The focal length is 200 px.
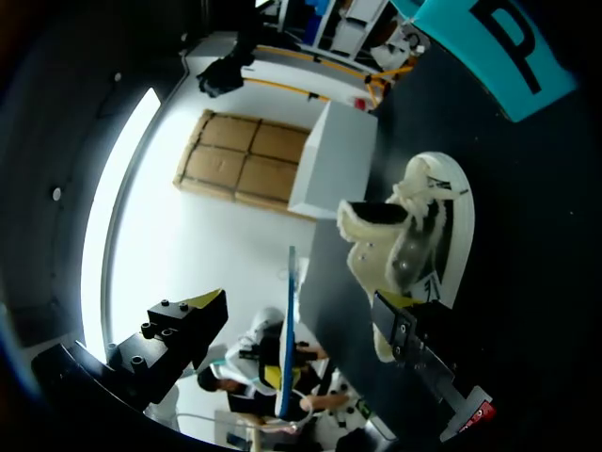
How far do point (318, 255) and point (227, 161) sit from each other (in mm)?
1240

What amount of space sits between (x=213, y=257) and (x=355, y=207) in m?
1.598

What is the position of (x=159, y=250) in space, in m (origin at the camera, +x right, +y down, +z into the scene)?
(-1.263, 0.235, 1.441)

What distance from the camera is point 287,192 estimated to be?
1578mm

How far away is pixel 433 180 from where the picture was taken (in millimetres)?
165

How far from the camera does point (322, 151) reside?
1.449 ft

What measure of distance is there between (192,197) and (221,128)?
675 mm

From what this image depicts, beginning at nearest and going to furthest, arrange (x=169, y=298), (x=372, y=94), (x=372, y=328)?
(x=372, y=328) < (x=169, y=298) < (x=372, y=94)

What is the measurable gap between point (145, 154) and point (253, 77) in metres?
1.480

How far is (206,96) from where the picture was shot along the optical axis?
1.691 metres

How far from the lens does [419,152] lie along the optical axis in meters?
0.277

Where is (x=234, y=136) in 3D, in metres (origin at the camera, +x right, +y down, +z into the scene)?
(-0.589, -0.775, 1.580)

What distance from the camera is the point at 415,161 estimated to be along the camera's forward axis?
18.3cm

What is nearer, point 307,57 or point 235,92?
point 307,57

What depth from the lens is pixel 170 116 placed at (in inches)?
62.92

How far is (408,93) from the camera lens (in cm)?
32.0

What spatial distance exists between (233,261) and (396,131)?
1.521m

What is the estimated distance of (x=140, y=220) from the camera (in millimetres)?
1425

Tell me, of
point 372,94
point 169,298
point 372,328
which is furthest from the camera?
point 372,94

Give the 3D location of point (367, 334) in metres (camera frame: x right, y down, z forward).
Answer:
(0.116, 0.194, 0.296)

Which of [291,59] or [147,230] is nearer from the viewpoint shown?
[147,230]

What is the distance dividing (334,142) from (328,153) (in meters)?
0.034

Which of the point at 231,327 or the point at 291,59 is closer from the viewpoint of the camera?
the point at 231,327
